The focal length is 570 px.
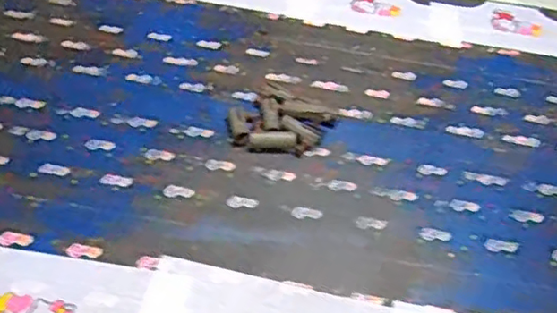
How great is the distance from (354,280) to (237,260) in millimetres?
127

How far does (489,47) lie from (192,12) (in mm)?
481

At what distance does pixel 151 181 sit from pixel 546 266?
46.3 cm

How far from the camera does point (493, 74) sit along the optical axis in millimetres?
866

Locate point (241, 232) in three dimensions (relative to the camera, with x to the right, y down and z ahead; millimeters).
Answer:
(-42, 85, 644)

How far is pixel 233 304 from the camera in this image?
22.59 inches

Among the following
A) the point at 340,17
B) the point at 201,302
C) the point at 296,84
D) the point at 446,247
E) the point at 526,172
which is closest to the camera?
the point at 201,302

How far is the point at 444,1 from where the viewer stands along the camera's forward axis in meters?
1.008

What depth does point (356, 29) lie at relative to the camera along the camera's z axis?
93.3cm

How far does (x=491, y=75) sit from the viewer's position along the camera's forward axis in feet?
2.844

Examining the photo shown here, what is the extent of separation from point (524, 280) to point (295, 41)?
0.476 m

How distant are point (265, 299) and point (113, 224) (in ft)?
0.633

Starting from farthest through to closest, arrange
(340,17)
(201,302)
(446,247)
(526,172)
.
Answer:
(340,17)
(526,172)
(446,247)
(201,302)

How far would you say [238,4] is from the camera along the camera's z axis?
947 millimetres

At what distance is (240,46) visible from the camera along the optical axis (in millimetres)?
870

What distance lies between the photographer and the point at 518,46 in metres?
0.922

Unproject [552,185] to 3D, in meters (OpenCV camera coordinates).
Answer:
(0.348, 0.037, 0.726)

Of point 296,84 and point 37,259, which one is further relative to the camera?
point 296,84

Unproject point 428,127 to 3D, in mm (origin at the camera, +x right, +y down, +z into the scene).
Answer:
(204, -40, 779)

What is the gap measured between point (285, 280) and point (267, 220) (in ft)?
0.257

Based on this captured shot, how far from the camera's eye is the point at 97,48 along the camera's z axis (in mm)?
837

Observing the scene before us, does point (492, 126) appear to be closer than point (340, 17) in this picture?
Yes

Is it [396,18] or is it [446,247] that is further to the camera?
[396,18]
